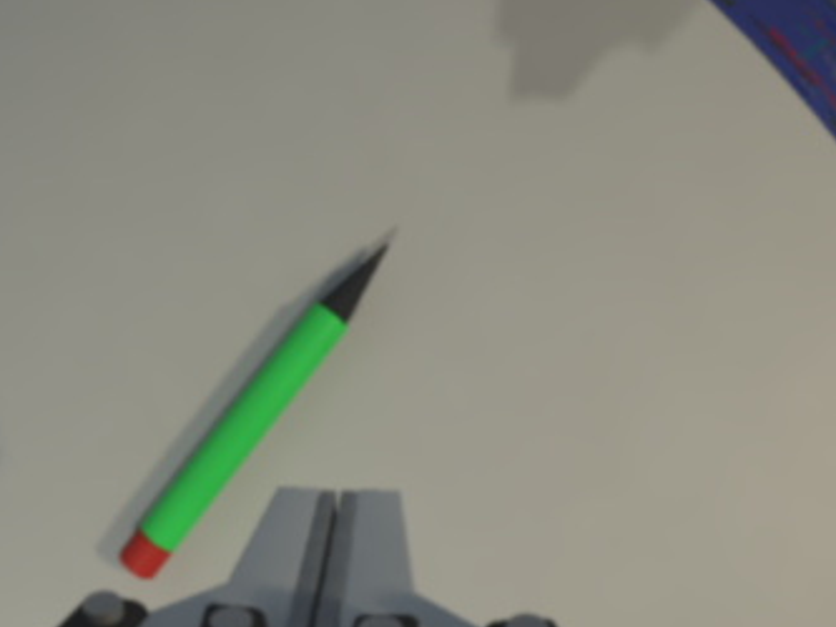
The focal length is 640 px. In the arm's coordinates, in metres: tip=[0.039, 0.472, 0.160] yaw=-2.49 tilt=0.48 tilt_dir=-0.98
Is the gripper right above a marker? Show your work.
Marker: at (244, 425)
Spot straight below the gripper: (364, 495)
Offset right in the picture ≈ -0.040 m
Offset up in the picture ≈ 0.023 m
Picture right, in the arm's axes = (cos(yaw), sin(yaw)) = (cos(-2.49), sin(-2.49)) = (-0.795, -0.606)
Picture up, in the arm's axes = (-sin(yaw), cos(yaw)) = (0.606, -0.795)
Move = offset right * picture right + offset up * picture up = -0.040 * (-0.795, -0.606) + 0.023 * (0.606, -0.795) = (0.046, 0.006) m
New position = tip + move = (0.039, 0.472) + (0.046, 0.006) = (0.085, 0.478) m
Distance to move = sqrt(0.046^2 + 0.006^2) = 0.046 m
Lined up (within 0.02 m)? 0.046 >= 0.02, so no
